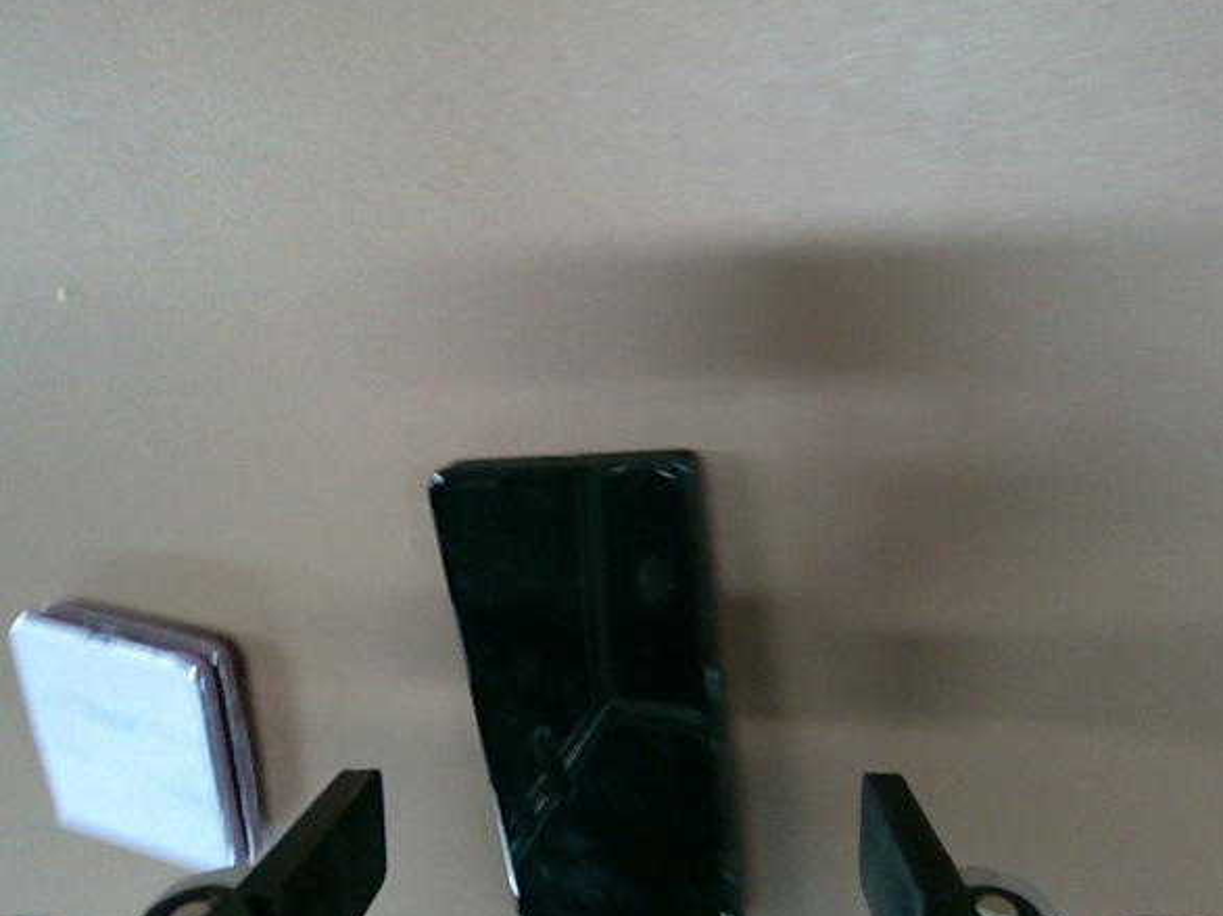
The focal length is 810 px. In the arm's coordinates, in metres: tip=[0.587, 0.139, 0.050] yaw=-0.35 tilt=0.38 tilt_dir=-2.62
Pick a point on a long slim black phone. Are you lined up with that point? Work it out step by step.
Long slim black phone: pixel (595, 695)
Where the gripper would land: (679, 662)
Error right in the image ≈ -0.023 m
Error up in the image ≈ -0.014 m
Image right, in the arm's axes = (cos(yaw), sin(yaw)) = (cos(-0.35), sin(-0.35)) = (0.939, -0.343)
Image up, in the arm's axes = (-sin(yaw), cos(yaw)) = (0.343, 0.939)
Move = error right × image right + error up × image up = -0.023 × (0.939, -0.343) + (-0.014) × (0.343, 0.939) = (-0.026, -0.005) m
New position = tip + move = (0.587, 0.139) + (-0.026, -0.005) = (0.561, 0.134) m
Length of the move = √((-0.026)² + (-0.005)²) = 0.026 m
Lined up (within 0.02 m)? 0.026 ≥ 0.02, so no
